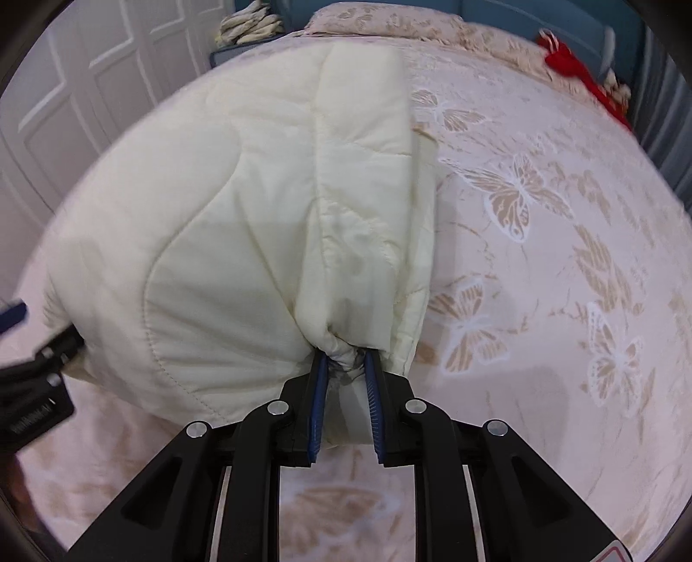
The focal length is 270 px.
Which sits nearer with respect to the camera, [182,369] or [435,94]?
[182,369]

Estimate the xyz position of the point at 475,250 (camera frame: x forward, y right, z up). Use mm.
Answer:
(193, 101, 32)

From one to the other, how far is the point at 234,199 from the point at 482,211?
206 millimetres

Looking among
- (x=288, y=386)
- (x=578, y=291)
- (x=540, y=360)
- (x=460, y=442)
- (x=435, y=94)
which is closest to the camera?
(x=460, y=442)

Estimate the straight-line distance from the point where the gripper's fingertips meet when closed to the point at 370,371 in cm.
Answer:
3.3

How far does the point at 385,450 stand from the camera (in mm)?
63

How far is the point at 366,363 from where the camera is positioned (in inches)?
4.19

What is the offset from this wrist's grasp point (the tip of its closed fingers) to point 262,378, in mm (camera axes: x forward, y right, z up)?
(-22, -38, -1)

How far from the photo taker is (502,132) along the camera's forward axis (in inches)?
11.61

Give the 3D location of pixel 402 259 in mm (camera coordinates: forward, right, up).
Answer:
(119, 25, 14)

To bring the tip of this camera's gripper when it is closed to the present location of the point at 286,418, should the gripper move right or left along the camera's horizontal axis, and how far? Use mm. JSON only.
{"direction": "left", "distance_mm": 19}

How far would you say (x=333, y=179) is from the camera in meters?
0.108

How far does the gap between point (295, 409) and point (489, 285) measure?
6.43 inches

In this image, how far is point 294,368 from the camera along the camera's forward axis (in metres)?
0.112

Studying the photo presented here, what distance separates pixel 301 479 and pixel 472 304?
157 millimetres

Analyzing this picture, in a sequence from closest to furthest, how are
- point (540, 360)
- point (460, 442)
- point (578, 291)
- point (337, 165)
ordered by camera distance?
1. point (460, 442)
2. point (337, 165)
3. point (540, 360)
4. point (578, 291)

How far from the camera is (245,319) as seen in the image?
0.101m

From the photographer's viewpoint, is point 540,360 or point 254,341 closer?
point 254,341

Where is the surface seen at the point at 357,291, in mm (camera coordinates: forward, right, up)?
(109, 4, 0)

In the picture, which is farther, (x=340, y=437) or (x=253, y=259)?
(x=340, y=437)

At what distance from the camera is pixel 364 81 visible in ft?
0.375

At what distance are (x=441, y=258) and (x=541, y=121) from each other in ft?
1.534

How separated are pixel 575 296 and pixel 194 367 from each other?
27.4cm

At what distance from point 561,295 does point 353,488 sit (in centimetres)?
21.1

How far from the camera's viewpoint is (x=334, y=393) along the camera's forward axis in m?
0.117

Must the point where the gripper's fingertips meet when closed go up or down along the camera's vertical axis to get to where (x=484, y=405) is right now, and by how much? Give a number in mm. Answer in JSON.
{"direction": "down", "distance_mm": 34}

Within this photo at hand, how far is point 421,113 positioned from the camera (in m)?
0.308
